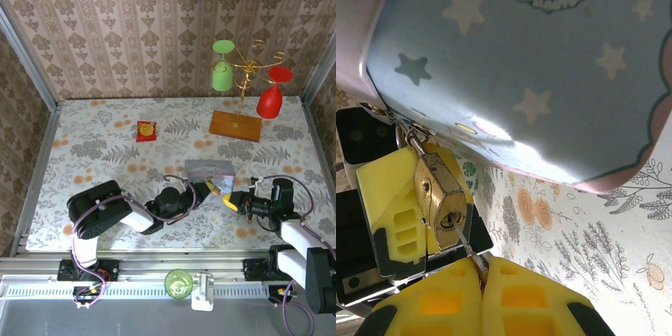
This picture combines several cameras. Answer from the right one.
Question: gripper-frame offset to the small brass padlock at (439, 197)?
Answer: left: 0.015 meters / up: 0.021 meters / forward: 0.014 meters

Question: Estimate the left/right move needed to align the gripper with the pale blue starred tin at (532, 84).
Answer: right: 0.008 meters

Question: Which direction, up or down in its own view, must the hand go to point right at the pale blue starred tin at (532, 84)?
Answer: up

